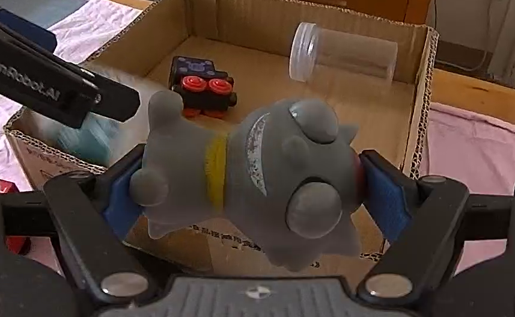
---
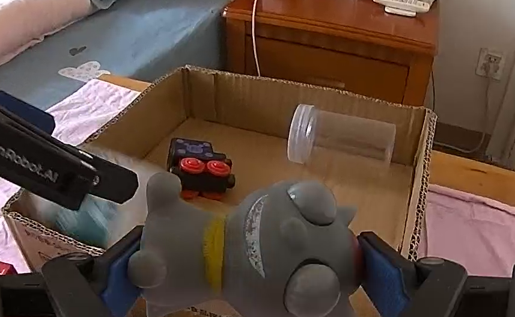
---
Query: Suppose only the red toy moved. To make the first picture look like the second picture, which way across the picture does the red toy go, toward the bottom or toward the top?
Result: toward the bottom
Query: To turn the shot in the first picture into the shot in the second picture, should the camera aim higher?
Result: yes
